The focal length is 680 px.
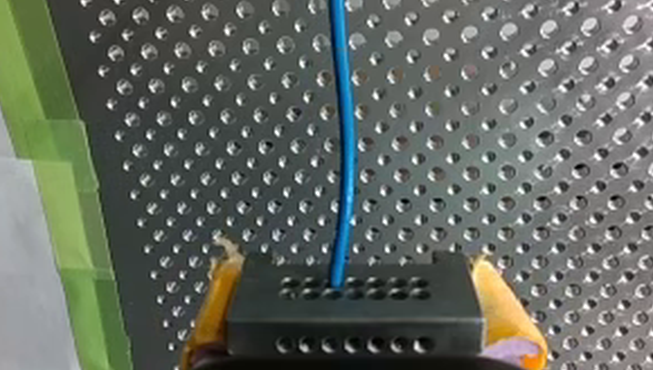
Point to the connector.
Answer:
[354, 301]

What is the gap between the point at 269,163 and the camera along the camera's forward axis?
409 mm

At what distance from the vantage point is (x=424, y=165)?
0.393 metres

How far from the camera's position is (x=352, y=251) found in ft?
1.402

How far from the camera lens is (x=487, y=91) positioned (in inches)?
14.57

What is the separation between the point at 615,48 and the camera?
13.68 inches

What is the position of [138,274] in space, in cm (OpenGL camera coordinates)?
(-12.7, -6.0, -46.2)

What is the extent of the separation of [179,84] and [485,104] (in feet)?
0.574

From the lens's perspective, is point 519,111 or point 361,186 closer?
point 519,111

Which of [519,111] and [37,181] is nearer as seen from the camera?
[519,111]

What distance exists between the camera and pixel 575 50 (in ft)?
1.152

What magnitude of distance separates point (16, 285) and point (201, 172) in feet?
0.582

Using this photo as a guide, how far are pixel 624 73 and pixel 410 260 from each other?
166mm

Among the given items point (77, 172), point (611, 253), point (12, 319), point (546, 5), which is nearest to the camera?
point (546, 5)

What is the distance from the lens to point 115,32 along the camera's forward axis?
38.8cm

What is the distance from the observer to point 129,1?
1.242ft

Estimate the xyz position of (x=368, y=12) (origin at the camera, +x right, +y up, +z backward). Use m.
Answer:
(0.022, 0.091, -0.359)

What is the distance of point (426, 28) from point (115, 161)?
0.680 ft
